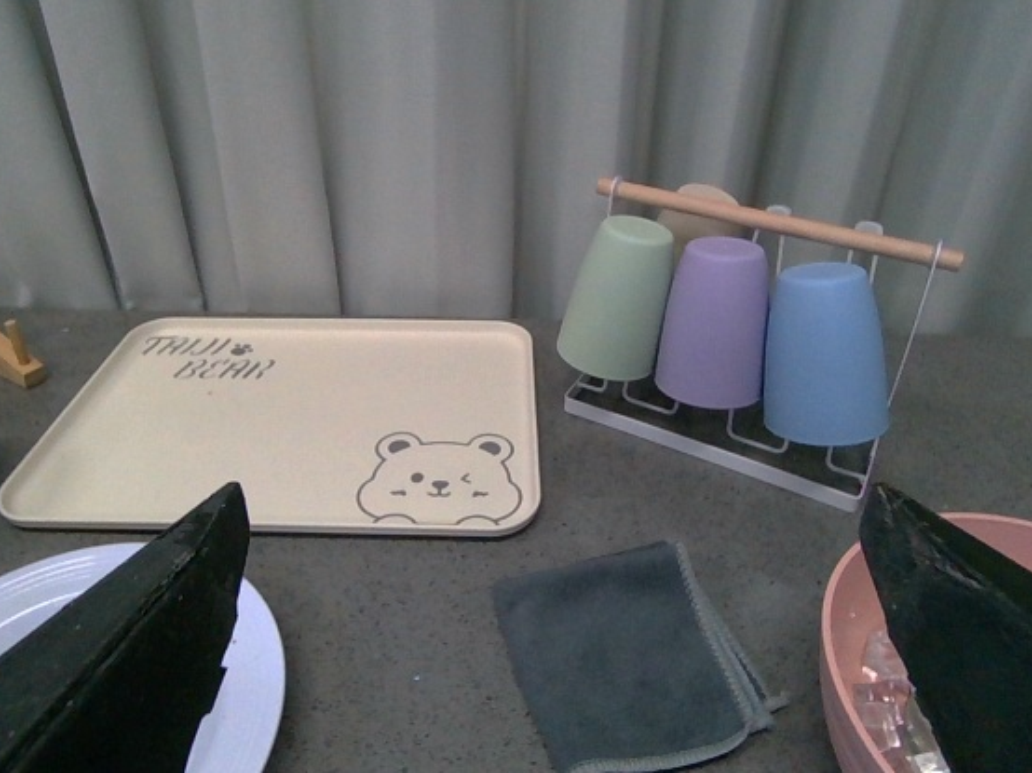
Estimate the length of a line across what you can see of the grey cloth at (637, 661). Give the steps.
True size ≈ 12.2 cm
Edges: (522, 691), (733, 638)
Size in the image = sqrt((733 - 522)^2 + (691 - 638)^2) = 218 px
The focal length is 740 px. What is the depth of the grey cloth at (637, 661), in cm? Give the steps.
Distance = focal length * true size / size in the image = 740 * 12.2 / 218 = 41.4 cm
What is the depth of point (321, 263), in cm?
72.1
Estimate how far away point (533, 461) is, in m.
0.548
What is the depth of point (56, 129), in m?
0.677
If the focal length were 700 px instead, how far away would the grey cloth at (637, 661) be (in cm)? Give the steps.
Distance = focal length * true size / size in the image = 700 * 12.2 / 218 = 39.2 cm
